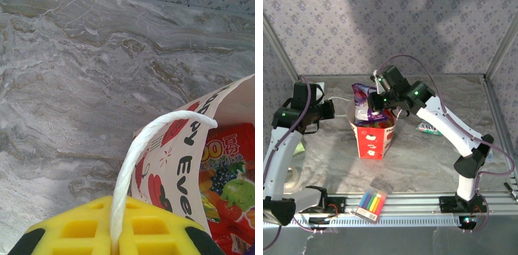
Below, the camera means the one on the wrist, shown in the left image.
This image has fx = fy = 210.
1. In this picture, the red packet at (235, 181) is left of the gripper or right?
right
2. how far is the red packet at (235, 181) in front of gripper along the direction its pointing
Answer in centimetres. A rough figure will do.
13
